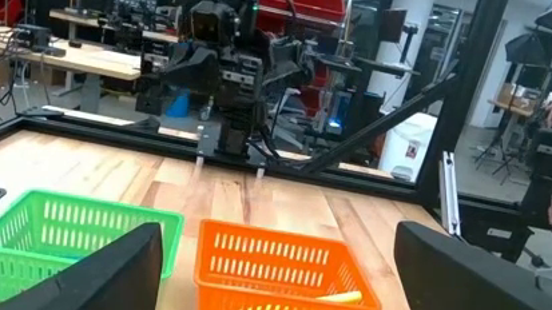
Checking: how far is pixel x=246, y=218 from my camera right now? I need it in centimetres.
That's 58.7 cm.

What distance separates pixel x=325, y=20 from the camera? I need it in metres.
Maybe 3.760 m.

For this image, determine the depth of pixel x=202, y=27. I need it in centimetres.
About 58.6 cm from the camera.

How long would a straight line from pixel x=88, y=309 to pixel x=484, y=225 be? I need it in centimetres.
Looks like 86.7 cm.

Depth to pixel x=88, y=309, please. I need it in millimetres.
Estimated at 64 mm.

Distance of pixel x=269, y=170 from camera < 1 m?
Yes

